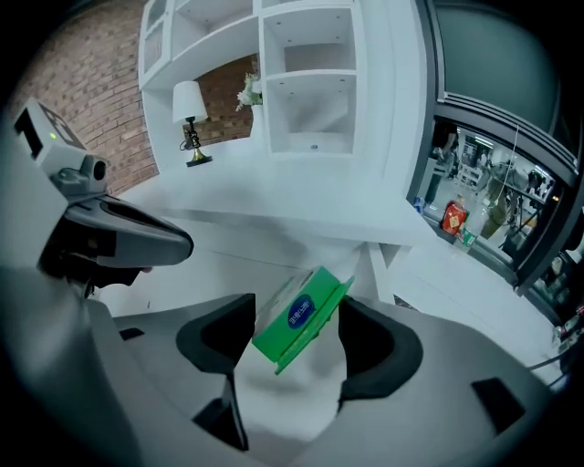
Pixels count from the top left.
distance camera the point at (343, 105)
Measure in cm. ~47.8 cm
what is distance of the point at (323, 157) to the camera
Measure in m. ~0.381 m
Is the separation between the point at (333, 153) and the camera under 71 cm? yes
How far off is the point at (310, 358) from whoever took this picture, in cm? ~14.4 cm
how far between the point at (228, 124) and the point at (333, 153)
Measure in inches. ~39.4 in
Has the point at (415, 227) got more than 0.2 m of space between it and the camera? no
